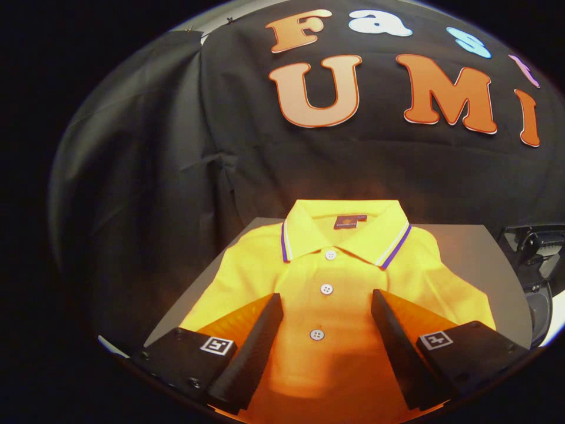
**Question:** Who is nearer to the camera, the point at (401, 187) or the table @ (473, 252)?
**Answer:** The table @ (473, 252).

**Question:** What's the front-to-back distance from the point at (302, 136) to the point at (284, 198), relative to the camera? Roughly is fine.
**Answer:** 17 cm.

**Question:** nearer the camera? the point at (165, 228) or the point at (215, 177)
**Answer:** The point at (165, 228).

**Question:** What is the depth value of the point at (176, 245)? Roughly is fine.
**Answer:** 64 cm.

